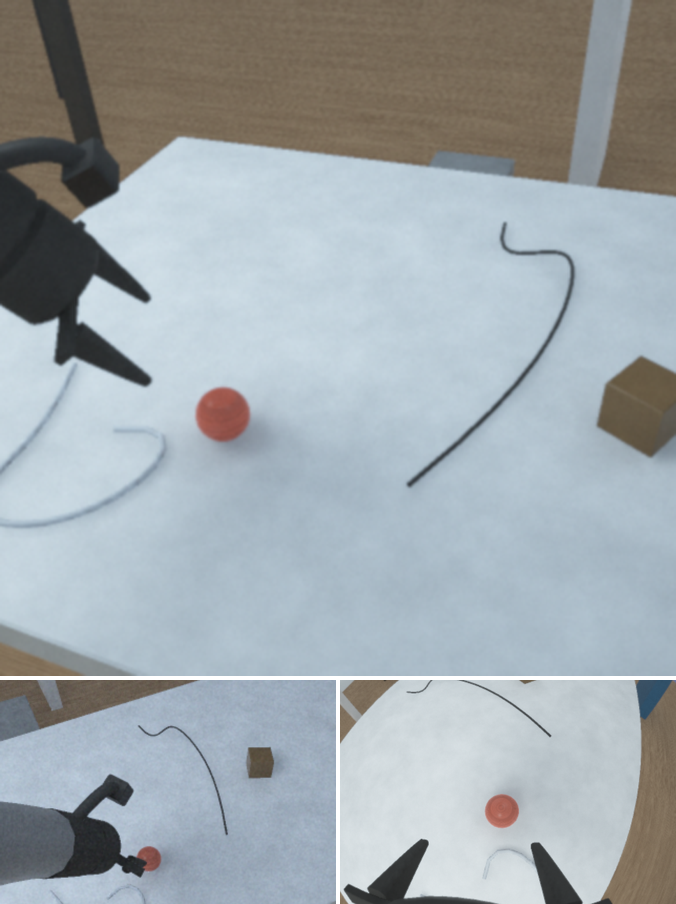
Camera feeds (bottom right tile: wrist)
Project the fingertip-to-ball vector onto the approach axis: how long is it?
Around 0.058 m forward.
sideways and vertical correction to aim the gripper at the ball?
0.020 m right and 0.004 m up in the end effector's frame.
